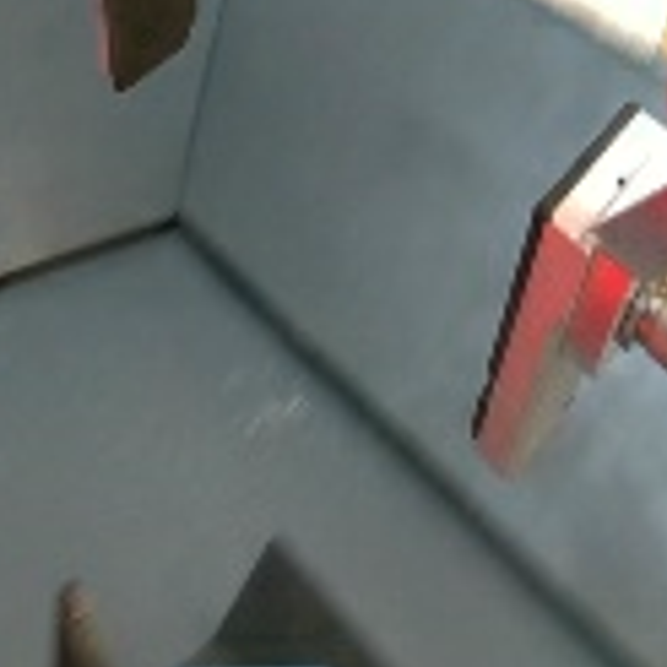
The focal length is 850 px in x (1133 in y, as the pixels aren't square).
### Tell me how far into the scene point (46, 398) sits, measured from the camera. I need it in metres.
0.398 m.

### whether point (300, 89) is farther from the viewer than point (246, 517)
Yep.

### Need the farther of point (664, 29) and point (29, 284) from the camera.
Point (664, 29).

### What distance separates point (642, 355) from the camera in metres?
0.418 m.

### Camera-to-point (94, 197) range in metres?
0.482 m.

